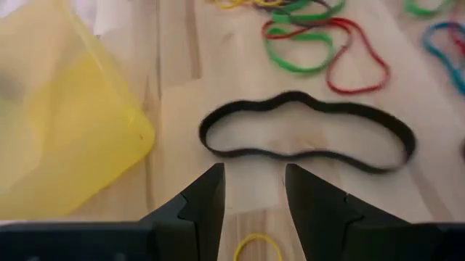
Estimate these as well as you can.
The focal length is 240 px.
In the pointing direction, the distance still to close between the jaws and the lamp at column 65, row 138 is 4 inches.
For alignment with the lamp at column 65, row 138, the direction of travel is left.
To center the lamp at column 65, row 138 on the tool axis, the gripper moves 7 inches to the left and 1 inch down.
